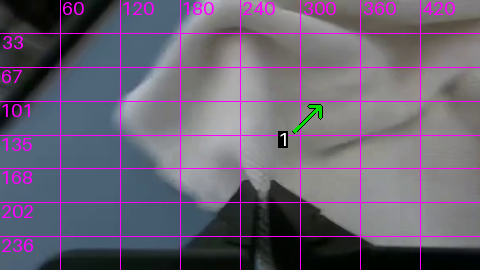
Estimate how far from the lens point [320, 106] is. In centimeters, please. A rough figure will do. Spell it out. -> fifteen centimetres
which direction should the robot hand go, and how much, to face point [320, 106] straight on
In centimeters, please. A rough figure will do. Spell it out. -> four centimetres right, three centimetres up
